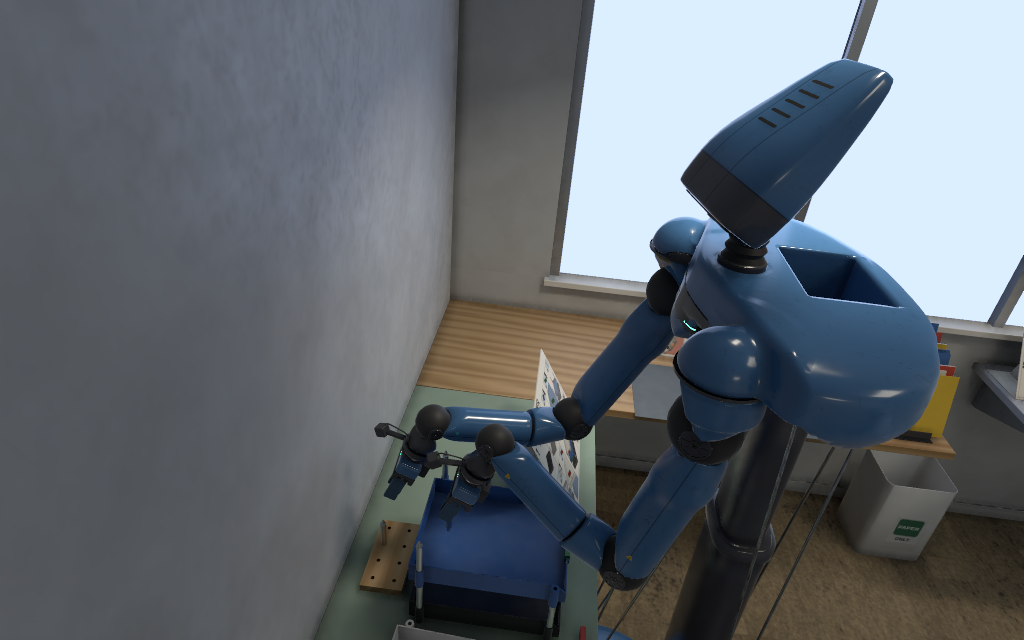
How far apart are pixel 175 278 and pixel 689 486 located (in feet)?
2.434

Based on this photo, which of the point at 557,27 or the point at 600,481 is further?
the point at 600,481

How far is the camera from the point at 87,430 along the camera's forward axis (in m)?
0.570

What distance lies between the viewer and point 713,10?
80.44 inches

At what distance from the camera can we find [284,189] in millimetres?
918

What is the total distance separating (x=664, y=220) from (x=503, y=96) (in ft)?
2.516

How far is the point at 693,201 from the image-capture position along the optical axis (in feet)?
7.763

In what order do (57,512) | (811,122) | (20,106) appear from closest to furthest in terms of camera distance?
(20,106)
(57,512)
(811,122)

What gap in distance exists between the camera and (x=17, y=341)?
482 millimetres

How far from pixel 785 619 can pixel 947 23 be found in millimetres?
2123

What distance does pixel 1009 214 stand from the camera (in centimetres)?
226.9

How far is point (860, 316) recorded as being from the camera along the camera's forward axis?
2.960 ft

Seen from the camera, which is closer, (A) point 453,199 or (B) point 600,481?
(A) point 453,199

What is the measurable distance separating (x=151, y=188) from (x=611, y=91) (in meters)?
1.857

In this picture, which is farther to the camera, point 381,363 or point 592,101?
point 592,101

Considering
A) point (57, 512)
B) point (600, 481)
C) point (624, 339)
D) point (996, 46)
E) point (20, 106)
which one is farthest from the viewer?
point (600, 481)

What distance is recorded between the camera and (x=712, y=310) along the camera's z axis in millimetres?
967

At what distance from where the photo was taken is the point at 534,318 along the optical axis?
2.531m

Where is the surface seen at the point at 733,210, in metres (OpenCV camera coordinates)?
(0.308, -0.152, 0.874)

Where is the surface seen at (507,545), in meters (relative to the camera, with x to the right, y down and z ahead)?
(-0.010, 0.506, 1.409)

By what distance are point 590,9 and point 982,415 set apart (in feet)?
7.548

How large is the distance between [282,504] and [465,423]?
1.311 feet

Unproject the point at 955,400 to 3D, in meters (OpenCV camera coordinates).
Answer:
(1.845, 0.335, 2.611)
